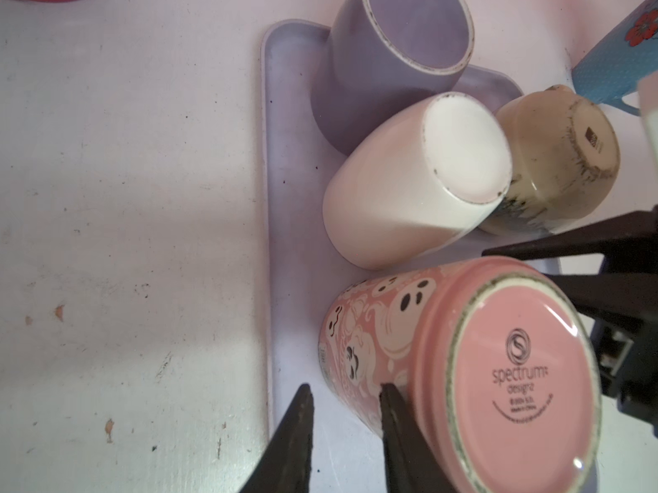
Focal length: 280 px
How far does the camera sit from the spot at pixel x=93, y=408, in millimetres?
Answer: 156 millimetres
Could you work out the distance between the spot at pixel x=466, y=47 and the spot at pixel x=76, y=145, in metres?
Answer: 0.234 metres
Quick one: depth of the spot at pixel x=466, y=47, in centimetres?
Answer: 15.7 centimetres
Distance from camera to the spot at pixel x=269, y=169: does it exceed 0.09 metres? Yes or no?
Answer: yes
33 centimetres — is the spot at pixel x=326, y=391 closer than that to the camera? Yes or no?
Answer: yes
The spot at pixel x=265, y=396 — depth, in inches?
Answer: 7.0 inches
